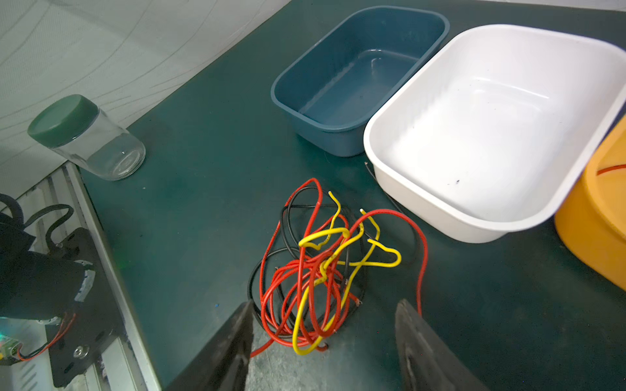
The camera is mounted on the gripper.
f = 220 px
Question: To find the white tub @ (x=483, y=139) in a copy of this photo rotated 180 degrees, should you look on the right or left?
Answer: left

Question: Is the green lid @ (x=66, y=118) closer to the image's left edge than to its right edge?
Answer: yes

